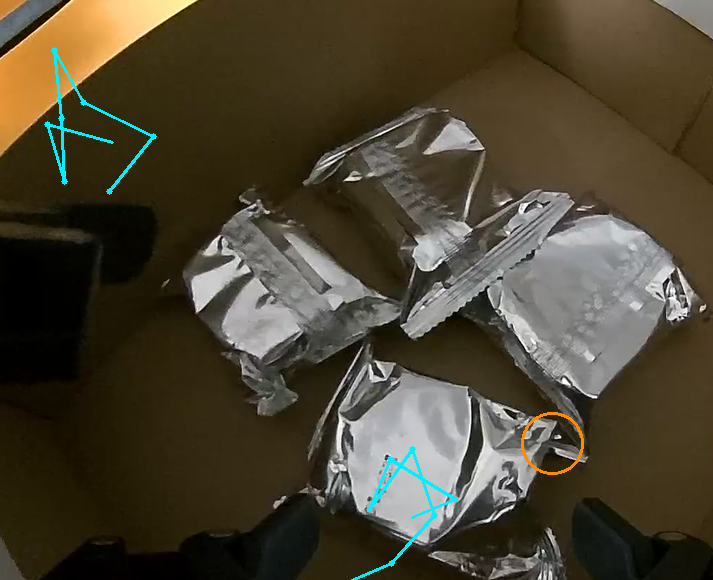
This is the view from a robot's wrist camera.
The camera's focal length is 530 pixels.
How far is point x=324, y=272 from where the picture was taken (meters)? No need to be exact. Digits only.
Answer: 0.20
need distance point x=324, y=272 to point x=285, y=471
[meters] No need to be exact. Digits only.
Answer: 0.07
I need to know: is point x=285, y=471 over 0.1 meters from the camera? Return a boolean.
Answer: True
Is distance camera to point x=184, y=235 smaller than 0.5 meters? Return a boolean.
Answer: True
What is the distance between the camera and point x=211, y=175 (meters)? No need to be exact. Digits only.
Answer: 0.21
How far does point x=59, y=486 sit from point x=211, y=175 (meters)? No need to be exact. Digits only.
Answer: 0.14
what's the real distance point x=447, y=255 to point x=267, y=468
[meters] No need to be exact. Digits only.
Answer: 0.10
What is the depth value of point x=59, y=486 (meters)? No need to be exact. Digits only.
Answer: 0.18
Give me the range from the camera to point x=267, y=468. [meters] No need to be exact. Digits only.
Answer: 0.19
